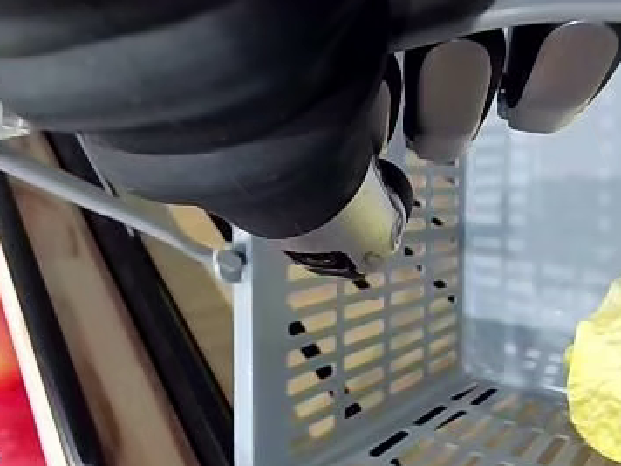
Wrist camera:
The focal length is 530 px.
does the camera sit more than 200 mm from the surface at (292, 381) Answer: yep
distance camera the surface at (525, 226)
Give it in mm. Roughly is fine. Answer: 340
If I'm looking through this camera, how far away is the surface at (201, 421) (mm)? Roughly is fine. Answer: 383
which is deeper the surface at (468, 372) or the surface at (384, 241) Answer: surface at (468, 372)
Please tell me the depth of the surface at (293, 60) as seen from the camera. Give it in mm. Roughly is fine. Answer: 58
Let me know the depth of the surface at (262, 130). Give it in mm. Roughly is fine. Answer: 66
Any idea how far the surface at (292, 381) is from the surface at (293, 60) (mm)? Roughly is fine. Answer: 238
